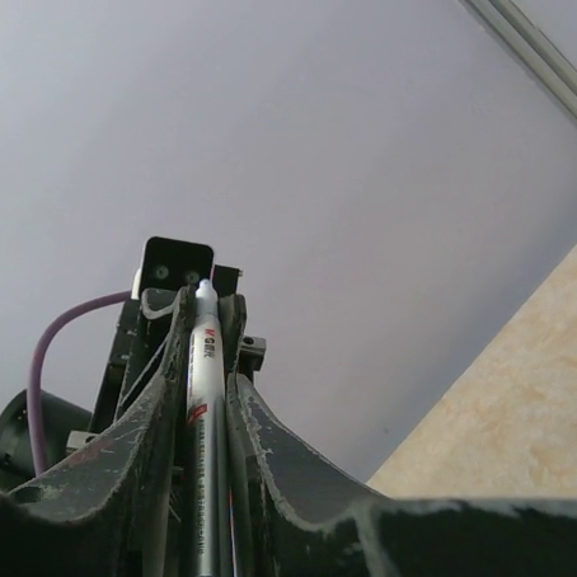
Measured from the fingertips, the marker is 0.068 m away.
